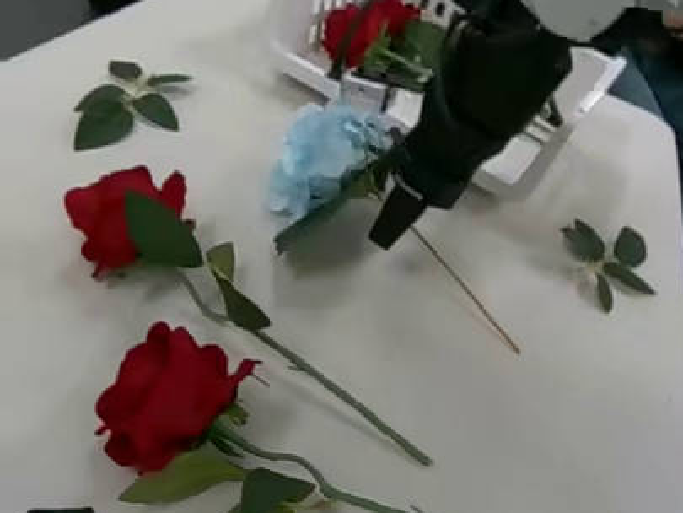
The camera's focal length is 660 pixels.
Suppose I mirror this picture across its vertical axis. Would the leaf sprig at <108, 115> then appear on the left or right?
right
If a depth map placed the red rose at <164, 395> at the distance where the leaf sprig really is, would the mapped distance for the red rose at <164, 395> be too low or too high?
too high
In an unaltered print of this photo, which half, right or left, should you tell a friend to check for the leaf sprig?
left
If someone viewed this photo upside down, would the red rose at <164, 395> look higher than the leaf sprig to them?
yes
